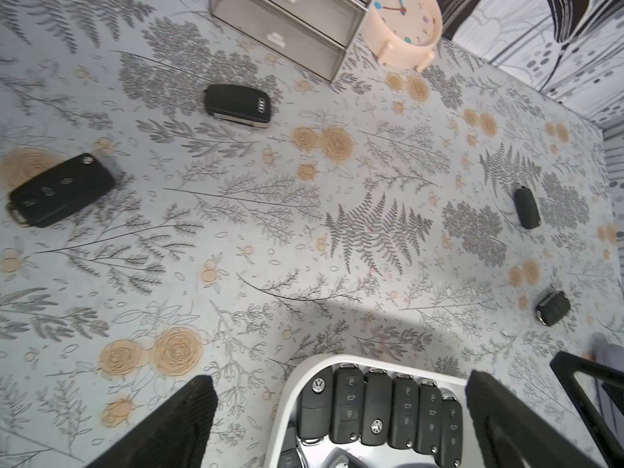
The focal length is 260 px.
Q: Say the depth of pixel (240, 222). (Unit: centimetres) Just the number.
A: 28.0
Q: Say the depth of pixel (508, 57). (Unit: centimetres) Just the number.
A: 46.7
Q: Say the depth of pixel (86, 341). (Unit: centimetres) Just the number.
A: 23.0
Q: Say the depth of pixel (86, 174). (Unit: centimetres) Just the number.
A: 23.5
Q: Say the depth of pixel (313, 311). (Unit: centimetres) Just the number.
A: 28.5
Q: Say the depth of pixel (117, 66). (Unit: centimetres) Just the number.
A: 27.3
